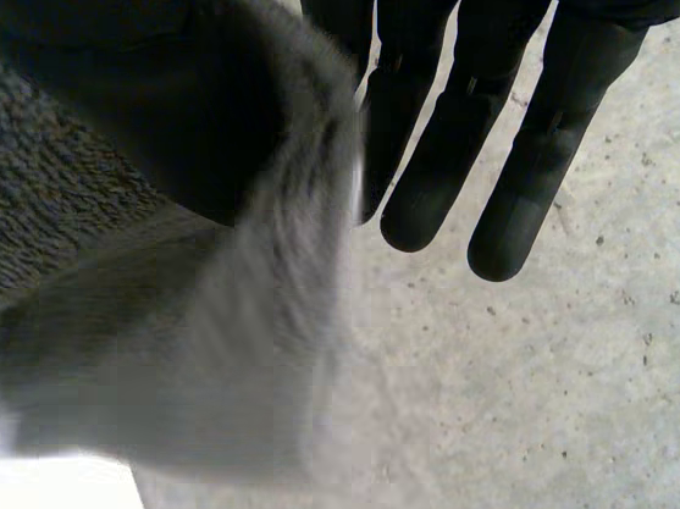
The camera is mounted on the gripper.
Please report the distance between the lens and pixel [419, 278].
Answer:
About 0.551 m.
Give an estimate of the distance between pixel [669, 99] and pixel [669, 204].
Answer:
About 0.126 m.
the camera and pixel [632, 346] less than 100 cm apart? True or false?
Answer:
True.
